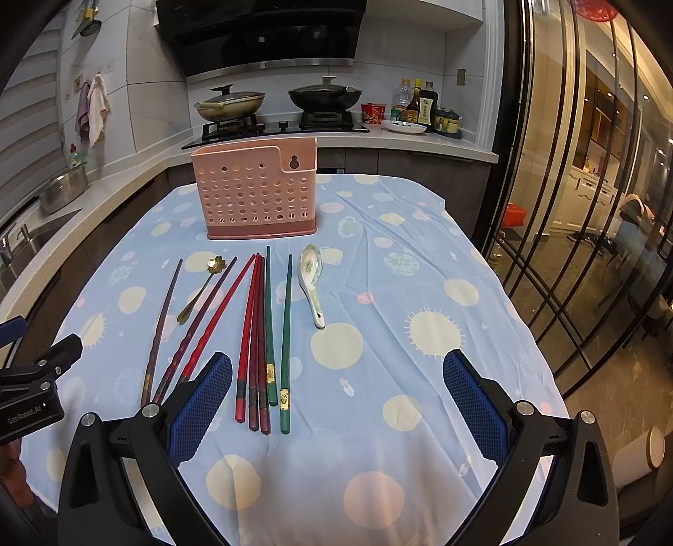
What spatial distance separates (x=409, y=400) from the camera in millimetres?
206

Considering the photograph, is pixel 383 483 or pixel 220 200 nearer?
pixel 383 483

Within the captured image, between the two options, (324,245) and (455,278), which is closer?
(455,278)

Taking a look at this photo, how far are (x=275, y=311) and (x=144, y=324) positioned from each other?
0.172 m

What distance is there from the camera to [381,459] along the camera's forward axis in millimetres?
166

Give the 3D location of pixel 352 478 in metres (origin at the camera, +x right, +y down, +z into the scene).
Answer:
(0.011, 0.147, 0.154)

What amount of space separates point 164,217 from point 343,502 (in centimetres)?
57.7

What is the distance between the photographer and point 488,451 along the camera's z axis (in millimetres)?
63

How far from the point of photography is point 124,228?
0.556 m

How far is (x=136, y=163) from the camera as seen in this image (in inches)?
27.76

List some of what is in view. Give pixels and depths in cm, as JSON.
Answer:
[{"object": "pink perforated utensil holder", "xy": [257, 191], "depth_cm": 34.5}, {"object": "small gold spoon", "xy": [202, 288], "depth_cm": 30.3}, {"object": "white ceramic spoon", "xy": [312, 282], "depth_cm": 31.8}]

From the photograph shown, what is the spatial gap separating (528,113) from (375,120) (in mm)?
738

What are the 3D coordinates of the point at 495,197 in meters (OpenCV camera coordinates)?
(0.716, -0.387, 0.989)

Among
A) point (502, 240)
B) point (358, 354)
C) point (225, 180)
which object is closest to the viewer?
point (358, 354)

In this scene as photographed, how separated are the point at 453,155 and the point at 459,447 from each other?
3.241ft

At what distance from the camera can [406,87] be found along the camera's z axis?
104.8 centimetres

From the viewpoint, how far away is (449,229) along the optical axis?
43.8 cm

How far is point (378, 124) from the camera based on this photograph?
1.104 m
